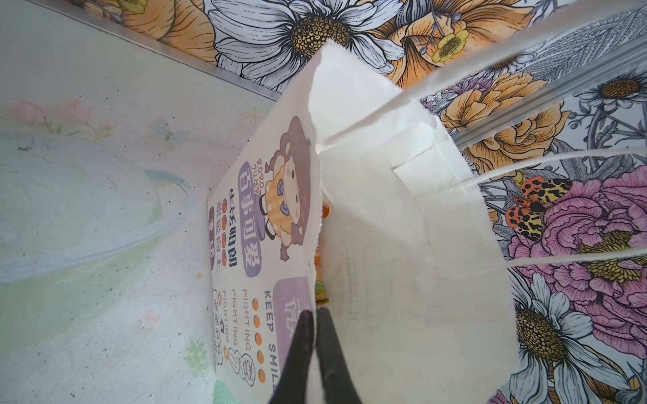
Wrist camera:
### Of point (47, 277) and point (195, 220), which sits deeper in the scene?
Point (195, 220).

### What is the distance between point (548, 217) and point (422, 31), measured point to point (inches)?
About 20.7 in, straight-line.

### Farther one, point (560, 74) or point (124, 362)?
Point (560, 74).

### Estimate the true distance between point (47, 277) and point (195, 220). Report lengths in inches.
My estimate is 5.4 in.

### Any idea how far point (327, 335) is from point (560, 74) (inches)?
I get 31.6 in.

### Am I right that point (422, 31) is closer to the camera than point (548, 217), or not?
Yes

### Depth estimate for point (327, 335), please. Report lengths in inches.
Roughly 3.0 in.

